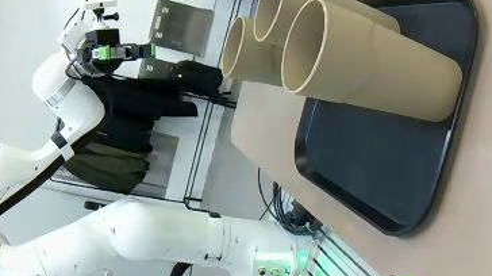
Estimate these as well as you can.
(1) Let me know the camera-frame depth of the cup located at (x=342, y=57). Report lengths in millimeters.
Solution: That's 383mm.
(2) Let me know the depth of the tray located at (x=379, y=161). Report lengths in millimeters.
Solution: That's 552mm.
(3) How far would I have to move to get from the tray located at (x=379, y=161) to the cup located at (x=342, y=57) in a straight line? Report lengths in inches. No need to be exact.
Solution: About 8in apart.
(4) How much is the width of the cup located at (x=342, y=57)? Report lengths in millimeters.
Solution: I'd estimate 74mm.
